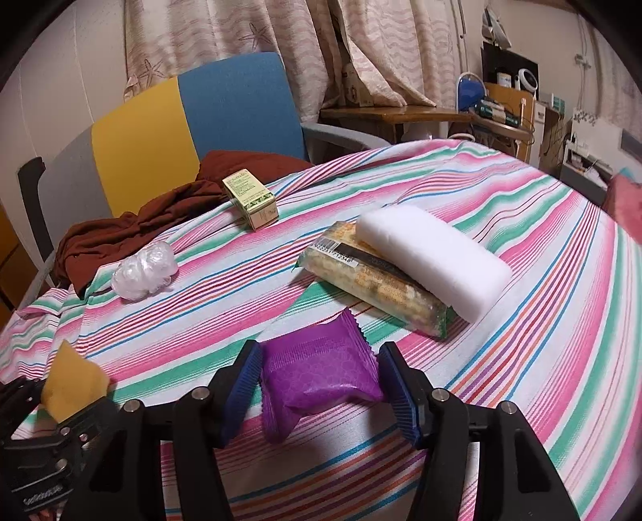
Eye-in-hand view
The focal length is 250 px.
[request] Please compute the straight-line distance between point <373, 354> and point <282, 345>. (in millimeters)
[reply] 43 millimeters
[request] what depth is point <372, 479> at
(in millimeters)
[reply] 78 millimeters
[request] Please compute the straight-line distance between point <492, 180> and point <217, 318>. (in millimeters)
[reply] 371 millimeters
[request] depth of point <373, 354>
(in millimeters)
[reply] 112 millimeters
[request] Estimate the distance from the camera to point <217, 318>. (in millimeters)
[reply] 163 millimeters
[request] closest to cam between point <519, 320> and point <209, 319>?
[reply] Point <519, 320>
[request] Where along the depth axis is point <282, 345>, counting from the camera (millimeters)?
[reply] 114 millimeters
